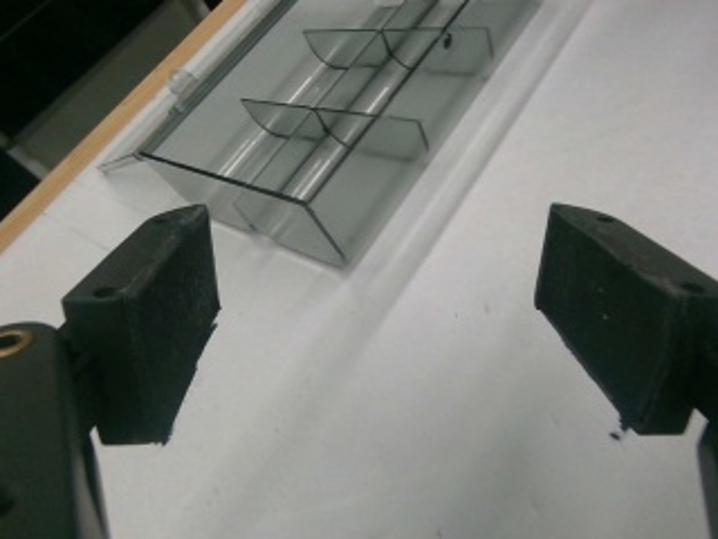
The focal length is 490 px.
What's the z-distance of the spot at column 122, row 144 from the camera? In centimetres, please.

34.7

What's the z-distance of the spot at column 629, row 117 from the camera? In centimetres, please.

18.7

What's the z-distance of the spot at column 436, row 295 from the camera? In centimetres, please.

17.6

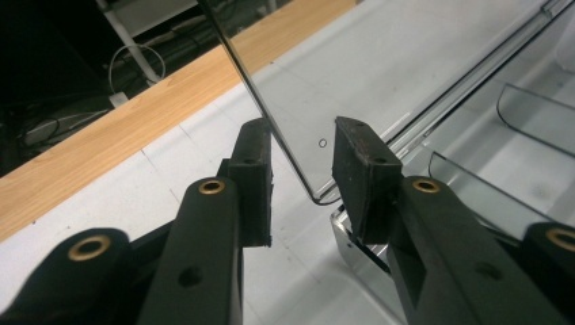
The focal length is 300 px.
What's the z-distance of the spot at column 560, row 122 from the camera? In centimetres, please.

15.5

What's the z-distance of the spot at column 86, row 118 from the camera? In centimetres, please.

141.9

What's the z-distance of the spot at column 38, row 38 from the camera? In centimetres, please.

112.2

